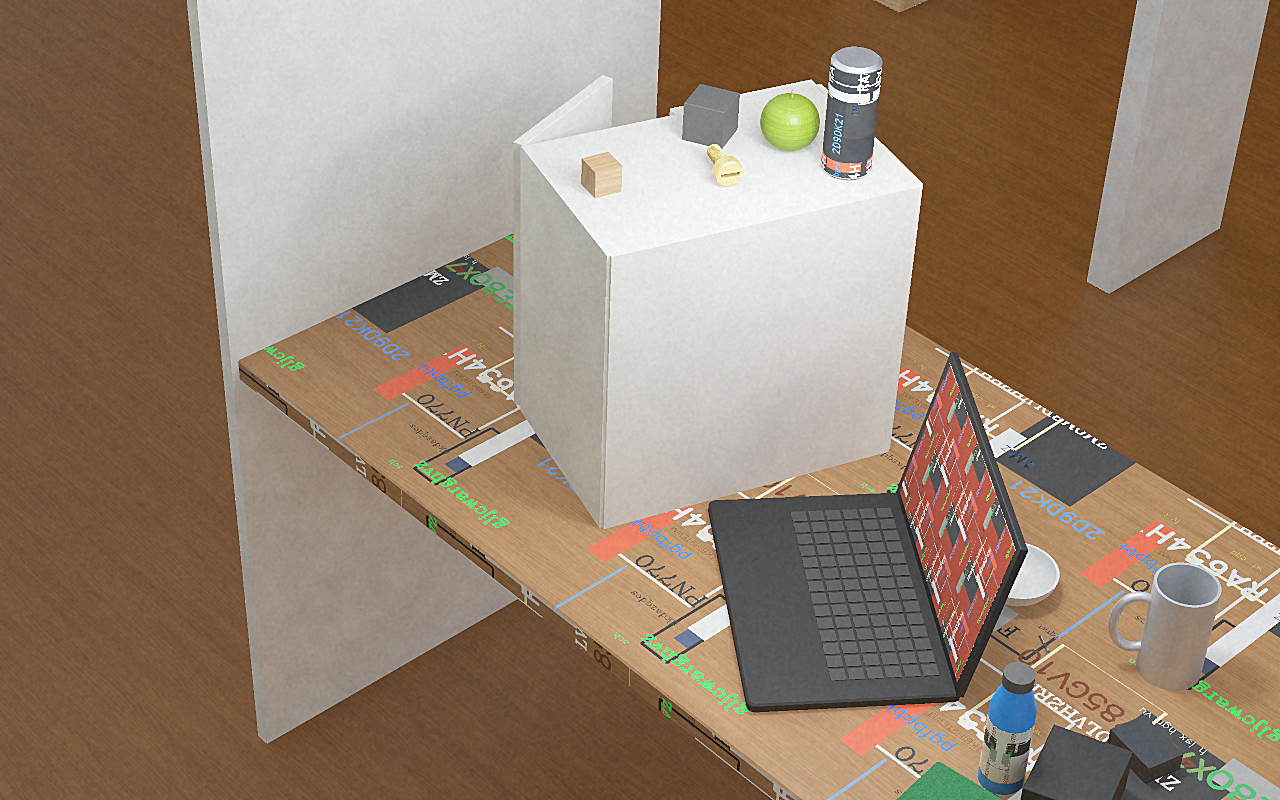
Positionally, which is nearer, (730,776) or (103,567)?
(730,776)

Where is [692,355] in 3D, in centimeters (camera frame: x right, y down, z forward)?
(5.5, -4.7, 242.3)

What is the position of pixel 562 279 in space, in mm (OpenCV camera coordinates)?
(-82, -127, 2439)

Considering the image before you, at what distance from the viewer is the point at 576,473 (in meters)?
2.545

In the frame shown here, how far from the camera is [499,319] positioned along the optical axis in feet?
9.260

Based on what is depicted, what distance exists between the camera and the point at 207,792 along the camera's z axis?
3.047m

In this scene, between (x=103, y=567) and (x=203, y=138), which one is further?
(x=103, y=567)

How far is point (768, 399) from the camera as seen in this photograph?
8.231 feet

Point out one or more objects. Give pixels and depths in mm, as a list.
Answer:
- mug [1172, 625]: 2295 mm
- bolt [724, 166]: 2393 mm

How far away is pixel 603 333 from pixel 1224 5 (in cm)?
187.8

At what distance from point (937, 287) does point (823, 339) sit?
1588 mm

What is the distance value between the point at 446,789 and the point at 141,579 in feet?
2.030

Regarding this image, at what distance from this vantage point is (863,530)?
2509mm

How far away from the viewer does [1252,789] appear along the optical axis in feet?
7.344

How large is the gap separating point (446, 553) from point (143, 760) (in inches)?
19.34

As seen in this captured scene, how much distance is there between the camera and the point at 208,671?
3.227 m

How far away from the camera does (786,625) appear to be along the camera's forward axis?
7.825 feet

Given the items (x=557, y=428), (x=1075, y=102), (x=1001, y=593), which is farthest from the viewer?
(x=1075, y=102)
